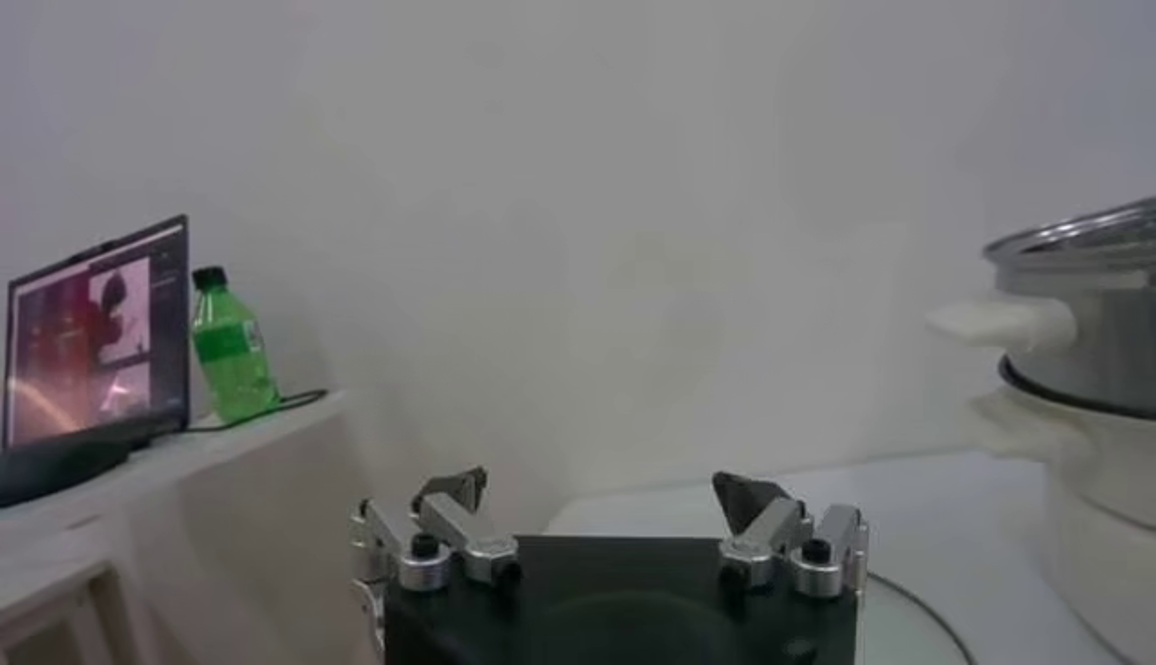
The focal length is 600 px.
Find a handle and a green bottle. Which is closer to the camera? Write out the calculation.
Handle: at (1025, 324), depth: about 28.1 cm
Green bottle: at (226, 333), depth: about 61.9 cm
Depths: 28.1 < 61.9
Answer: handle
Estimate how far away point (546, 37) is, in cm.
66.7
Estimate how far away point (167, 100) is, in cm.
87.0
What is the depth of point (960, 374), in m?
0.59
